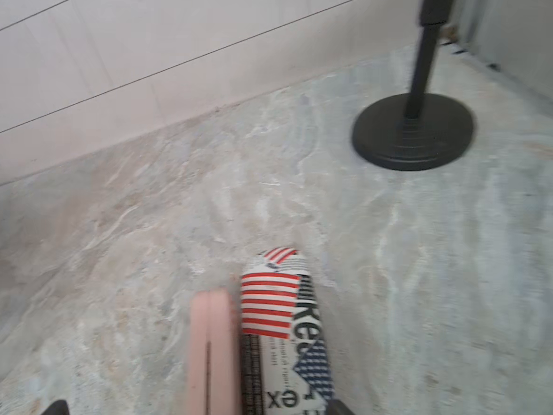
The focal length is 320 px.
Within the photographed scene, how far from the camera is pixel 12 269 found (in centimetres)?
35.2

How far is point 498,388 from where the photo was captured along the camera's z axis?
0.25 m

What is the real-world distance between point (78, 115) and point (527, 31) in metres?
0.63

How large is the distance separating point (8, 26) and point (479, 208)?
0.60m

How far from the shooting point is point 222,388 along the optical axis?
0.600ft

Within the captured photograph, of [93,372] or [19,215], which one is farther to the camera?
[19,215]

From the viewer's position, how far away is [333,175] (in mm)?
391

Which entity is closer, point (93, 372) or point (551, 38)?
point (93, 372)

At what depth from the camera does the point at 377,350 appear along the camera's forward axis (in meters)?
0.26

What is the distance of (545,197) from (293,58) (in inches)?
13.82

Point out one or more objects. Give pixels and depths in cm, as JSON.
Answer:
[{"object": "pink case", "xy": [211, 373], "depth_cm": 18.8}, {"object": "flag-print case", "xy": [287, 352], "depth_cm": 22.8}]

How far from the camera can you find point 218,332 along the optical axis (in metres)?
0.20

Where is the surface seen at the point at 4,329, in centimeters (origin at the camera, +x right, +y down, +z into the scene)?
(-31.1, 13.1, 29.3)

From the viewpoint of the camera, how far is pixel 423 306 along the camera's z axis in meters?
0.28

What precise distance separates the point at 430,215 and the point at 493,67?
305mm

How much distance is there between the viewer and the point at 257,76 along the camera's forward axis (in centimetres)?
54.1

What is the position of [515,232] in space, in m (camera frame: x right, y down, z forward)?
(0.188, 0.021, 0.323)

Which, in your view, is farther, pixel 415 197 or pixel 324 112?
pixel 324 112
